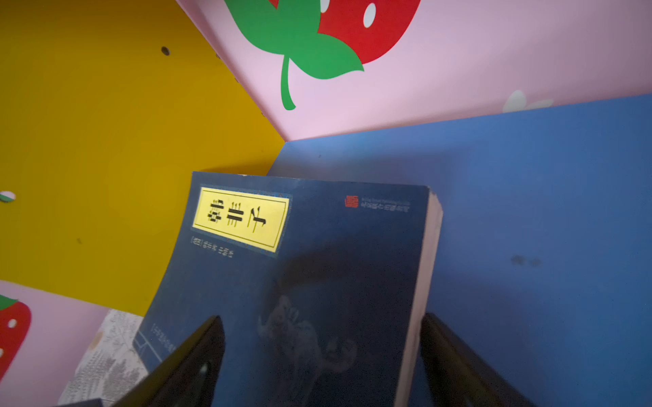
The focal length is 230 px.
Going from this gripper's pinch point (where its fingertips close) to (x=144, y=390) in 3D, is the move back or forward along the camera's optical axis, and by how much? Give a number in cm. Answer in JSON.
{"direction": "back", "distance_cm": 3.5}

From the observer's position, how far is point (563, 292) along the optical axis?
0.090 m

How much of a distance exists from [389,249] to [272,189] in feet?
0.264

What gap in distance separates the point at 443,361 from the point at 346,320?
0.116ft

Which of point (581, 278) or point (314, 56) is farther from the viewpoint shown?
point (314, 56)

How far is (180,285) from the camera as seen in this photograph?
0.165 meters

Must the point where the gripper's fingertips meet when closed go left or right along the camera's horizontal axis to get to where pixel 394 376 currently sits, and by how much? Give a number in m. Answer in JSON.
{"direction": "right", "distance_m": 0.026}

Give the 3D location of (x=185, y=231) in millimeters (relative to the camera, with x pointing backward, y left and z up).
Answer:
(-183, 110, -25)

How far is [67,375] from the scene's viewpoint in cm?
54.0

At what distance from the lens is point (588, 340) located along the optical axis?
0.265 ft

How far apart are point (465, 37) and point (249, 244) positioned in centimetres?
23.2

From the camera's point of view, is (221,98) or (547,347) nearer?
(547,347)

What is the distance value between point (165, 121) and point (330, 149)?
5.46 inches

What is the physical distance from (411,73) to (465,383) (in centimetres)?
22.6

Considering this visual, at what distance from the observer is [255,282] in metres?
0.128

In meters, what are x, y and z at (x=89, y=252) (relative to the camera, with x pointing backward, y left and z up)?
(-0.149, 0.153, -0.033)

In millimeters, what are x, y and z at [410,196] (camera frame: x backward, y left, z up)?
(-97, -37, 1)

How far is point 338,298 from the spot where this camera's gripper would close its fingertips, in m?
0.013

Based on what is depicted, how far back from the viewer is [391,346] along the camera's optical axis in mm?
82

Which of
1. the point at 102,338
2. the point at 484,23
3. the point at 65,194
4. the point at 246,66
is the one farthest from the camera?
the point at 102,338

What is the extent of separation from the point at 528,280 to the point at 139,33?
10.65 inches

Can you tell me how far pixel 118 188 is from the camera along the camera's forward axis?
158 millimetres

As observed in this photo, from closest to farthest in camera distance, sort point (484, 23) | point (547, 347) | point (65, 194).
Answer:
point (547, 347) → point (65, 194) → point (484, 23)

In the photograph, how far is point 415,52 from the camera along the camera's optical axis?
0.204m

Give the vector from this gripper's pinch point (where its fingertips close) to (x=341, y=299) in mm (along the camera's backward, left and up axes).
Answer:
(-3, -9, 10)

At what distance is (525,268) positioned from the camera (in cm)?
10.0

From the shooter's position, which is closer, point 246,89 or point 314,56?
point 314,56
